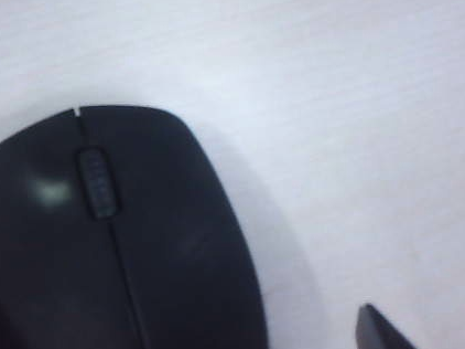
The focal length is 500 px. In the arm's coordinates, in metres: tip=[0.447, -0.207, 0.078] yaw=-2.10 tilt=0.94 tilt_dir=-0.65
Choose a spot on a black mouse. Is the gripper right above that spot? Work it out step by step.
Black mouse: pixel (117, 247)
Going straight down, the gripper lands at: (159, 314)
Offset right in the picture: about -0.010 m
Offset up in the picture: about 0.013 m
Picture right, in the arm's axes = (cos(yaw), sin(yaw)) = (cos(-2.10), sin(-2.10)) = (-0.505, -0.863)
Picture up, in the arm's axes = (-sin(yaw), cos(yaw)) = (0.863, -0.505)
Move = offset right * picture right + offset up * picture up = -0.010 * (-0.505, -0.863) + 0.013 * (0.863, -0.505) = (0.016, 0.002) m
New position = tip + move = (0.447, -0.207) + (0.016, 0.002) = (0.463, -0.205) m
Length of the move = sqrt(0.016^2 + 0.002^2) = 0.016 m
Lined up (within 0.02 m)? 0.016 < 0.02, so yes
